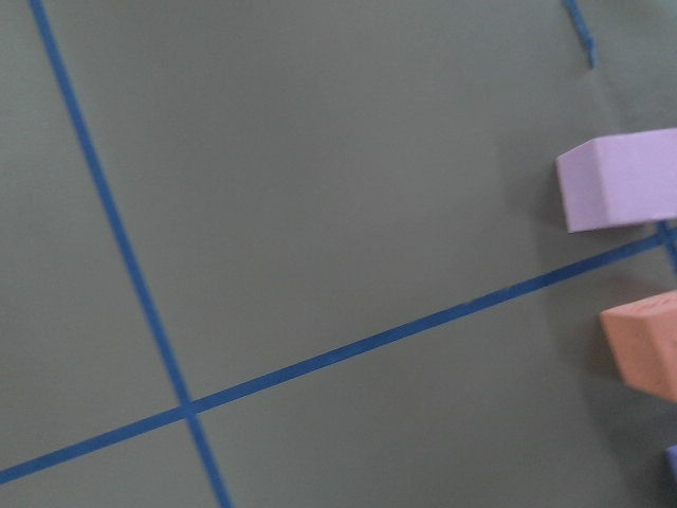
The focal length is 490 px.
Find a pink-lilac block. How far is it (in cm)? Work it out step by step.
Position in the image: (617, 179)
Endpoints: (615, 136), (626, 224)
Size in the image = sqrt((626 - 615)**2 + (224 - 136)**2) = 89 px
Physical size ~ 6.0 cm
Distance = focal length * physical size / size in the image = 490 * 6.0 / 89 = 33.0 cm
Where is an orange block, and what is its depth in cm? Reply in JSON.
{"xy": [640, 328], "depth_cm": 33.5}
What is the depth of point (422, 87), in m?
0.39
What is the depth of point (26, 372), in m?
0.38
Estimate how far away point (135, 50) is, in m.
0.39
